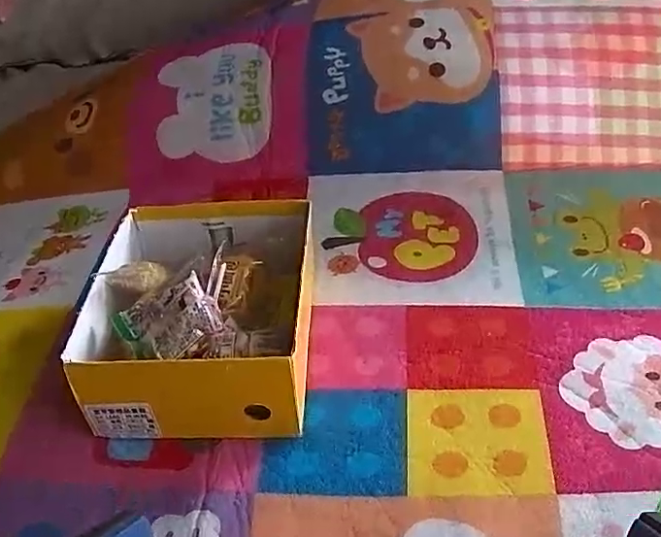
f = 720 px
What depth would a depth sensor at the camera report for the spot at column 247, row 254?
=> 60.2 cm.
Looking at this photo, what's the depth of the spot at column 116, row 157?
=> 75.6 cm.
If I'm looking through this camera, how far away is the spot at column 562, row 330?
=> 55.9 cm.
